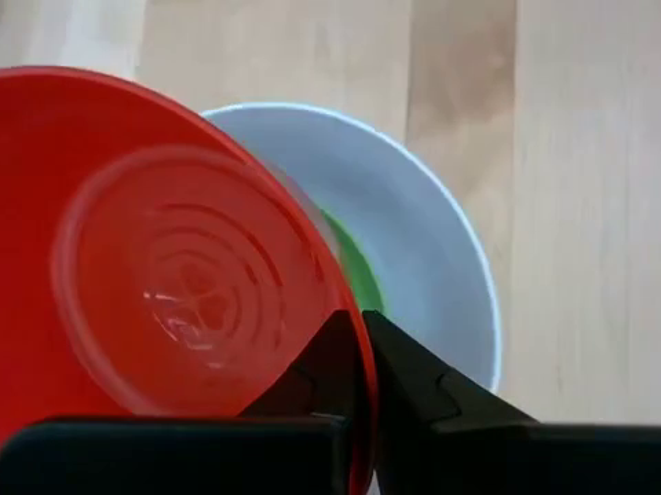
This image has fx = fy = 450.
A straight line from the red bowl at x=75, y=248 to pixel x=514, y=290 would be 6.8 in long.
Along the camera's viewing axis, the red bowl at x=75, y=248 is 5.1 in out.
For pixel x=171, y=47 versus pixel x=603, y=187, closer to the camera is pixel x=603, y=187.
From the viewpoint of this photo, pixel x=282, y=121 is 6.6 in away.
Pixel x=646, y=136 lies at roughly 7.9 in from the camera.
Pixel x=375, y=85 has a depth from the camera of 8.7 in.
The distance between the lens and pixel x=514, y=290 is 7.8 in.
